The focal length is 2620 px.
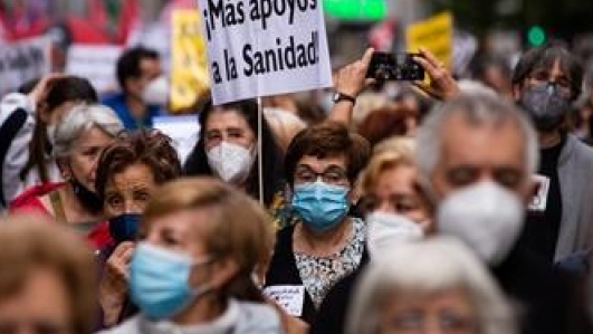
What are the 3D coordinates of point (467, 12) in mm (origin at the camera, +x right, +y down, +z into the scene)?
(2837, -2559, 43493)

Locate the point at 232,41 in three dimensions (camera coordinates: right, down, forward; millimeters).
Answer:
(-268, -527, 11027)

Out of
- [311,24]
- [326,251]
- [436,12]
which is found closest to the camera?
[326,251]

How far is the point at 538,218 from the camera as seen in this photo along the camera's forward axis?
9.73 metres

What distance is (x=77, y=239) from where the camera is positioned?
4991 millimetres

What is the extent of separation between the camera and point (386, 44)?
31.1m

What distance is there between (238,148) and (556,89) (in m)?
1.37

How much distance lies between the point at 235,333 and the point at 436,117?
777 mm

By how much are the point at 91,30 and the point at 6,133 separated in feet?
38.8

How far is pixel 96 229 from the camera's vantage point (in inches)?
380

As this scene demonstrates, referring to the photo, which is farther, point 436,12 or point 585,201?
point 436,12

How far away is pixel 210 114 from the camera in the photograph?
1100 centimetres

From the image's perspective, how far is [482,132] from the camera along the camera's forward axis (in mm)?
5822

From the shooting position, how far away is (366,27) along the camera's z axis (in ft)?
181

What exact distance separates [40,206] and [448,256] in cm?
516

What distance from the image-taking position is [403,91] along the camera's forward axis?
62.4ft

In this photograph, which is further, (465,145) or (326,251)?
(326,251)

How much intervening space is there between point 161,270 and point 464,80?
9.06 meters

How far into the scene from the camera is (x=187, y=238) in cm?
621

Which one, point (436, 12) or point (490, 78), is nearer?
point (490, 78)

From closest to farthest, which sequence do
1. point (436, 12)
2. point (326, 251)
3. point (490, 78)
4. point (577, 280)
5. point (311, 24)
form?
point (577, 280), point (326, 251), point (311, 24), point (490, 78), point (436, 12)

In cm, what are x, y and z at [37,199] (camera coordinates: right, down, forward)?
(-103, 13, 1040)

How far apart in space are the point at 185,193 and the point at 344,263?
9.27 ft
